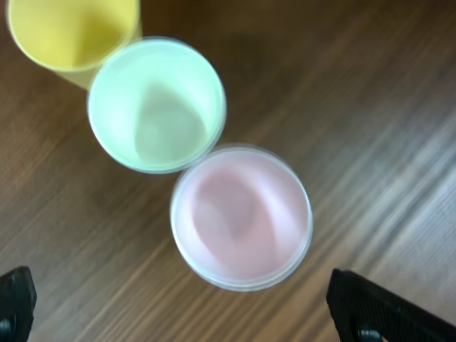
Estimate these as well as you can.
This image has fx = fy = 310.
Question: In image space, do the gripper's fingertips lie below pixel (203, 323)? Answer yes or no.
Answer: no

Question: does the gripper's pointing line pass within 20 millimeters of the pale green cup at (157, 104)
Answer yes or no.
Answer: no

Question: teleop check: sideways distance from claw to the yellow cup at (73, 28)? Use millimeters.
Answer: left: 90 millimeters

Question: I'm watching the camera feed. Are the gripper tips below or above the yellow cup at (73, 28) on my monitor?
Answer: below

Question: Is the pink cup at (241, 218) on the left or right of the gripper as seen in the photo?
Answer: right

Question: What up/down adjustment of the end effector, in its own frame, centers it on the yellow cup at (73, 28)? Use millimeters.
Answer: up: 73 millimeters

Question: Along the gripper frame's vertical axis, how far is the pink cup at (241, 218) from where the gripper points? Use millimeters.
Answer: down: 67 millimeters

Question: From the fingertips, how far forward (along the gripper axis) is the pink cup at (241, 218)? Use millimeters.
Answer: ~138 millimeters

